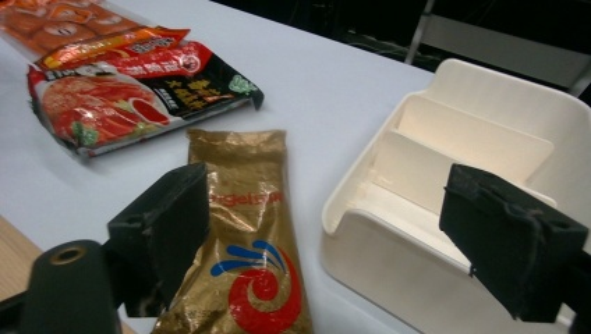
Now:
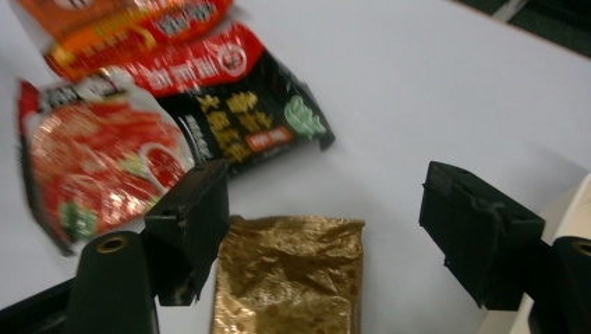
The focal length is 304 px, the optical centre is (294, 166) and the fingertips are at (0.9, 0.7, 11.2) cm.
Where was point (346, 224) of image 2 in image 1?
[274, 134]
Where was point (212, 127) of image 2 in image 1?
[178, 95]
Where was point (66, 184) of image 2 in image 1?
[73, 113]
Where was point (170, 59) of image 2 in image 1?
[143, 60]
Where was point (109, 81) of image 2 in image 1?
[98, 68]
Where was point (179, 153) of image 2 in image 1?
[155, 105]
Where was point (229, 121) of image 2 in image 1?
[190, 93]
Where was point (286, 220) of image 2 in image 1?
[234, 135]
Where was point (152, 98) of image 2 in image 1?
[132, 78]
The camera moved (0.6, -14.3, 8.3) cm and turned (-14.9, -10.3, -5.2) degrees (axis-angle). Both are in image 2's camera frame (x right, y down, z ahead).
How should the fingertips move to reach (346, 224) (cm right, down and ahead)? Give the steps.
Match in image 1: (274, 134)
Lens distortion: small
With the camera's turn undone = (274, 134) rotated by (14.9, 10.3, 5.2) degrees = (337, 50)
Shift in y = 50 - 224 = -174 px
Pixels from centre = 50 - 166 = -116 px
Depth = (focal length * move down - pixels from centre * move ahead) / shift = (304 * (-14.3) - (-116) * 8.3) / (-174) = (-4347.2 - (-962.8)) / (-174) = -3384.4 / (-174) = 19.5 cm
Right of the camera = (x - centre x) * depth / focal length = (346 - 294) * 19.5 / 304 = 3.3 cm
Down from the camera = (y - centre y) * depth / focal length = (224 - 166) * 19.5 / 304 = 3.7 cm
Offset = (right, down, depth) - fingertips = (3.3, 3.7, 19.5) - (0.9, 0.7, 11.2) = (2.4, 3.0, 8.3) cm
If I closed now, would that point be between the fingertips? no
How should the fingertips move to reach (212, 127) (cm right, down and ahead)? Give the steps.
Match in image 1: (178, 95)
Lens distortion: small
With the camera's turn undone = (178, 95) rotated by (14.9, 10.3, 5.2) degrees = (240, 2)
Shift in y = 2 - 127 = -125 px
Pixels from centre = 2 - 166 = -164 px
Depth = (focal length * move down - pixels from centre * move ahead) / shift = (304 * (-14.3) - (-164) * 8.3) / (-125) = (-4347.2 - (-1361.2)) / (-125) = -2986 / (-125) = 23.9 cm
Right of the camera = (x - centre x) * depth / focal length = (212 - 294) * 23.9 / 304 = -6.4 cm
Down from the camera = (y - centre y) * depth / focal length = (127 - 166) * 23.9 / 304 = -3.1 cm
Offset = (right, down, depth) - fingertips = (-6.4, -3.1, 23.9) - (0.9, 0.7, 11.2) = (-7.3, -3.8, 12.7) cm
If I closed now, would that point be between the fingertips? no
